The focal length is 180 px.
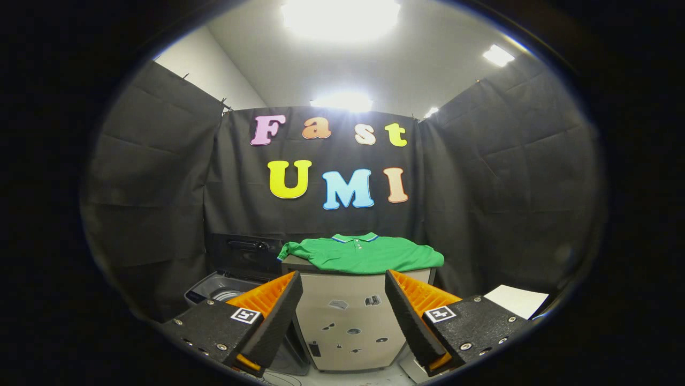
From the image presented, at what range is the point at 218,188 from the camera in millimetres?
1017

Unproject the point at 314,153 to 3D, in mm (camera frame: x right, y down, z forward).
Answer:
(-259, -415, 1290)

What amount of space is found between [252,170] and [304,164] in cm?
40.4

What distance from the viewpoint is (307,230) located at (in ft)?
3.88

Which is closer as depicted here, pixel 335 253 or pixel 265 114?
pixel 335 253

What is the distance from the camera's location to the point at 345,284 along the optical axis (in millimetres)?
381

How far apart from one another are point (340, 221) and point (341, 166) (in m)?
0.45

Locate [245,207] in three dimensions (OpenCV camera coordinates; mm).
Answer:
(-730, 58, 1104)

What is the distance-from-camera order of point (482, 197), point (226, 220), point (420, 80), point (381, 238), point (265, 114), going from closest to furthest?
point (381, 238) → point (482, 197) → point (226, 220) → point (265, 114) → point (420, 80)

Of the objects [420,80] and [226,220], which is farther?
[420,80]

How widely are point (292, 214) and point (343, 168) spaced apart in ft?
1.76

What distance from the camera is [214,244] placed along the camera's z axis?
23.52 inches

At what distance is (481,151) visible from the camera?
749 millimetres

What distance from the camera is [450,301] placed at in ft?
0.26

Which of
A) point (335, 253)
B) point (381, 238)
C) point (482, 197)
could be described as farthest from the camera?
point (482, 197)

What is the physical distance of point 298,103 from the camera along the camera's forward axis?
2.75 m

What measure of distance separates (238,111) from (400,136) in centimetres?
150.2

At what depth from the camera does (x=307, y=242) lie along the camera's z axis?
576mm

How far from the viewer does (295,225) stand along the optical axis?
46.25 inches

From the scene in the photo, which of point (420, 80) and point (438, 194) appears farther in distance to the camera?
point (420, 80)

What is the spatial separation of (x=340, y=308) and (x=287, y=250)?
23.7 centimetres

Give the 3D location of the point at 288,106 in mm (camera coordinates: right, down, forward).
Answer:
(-544, -970, 1318)

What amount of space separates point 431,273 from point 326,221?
0.89m
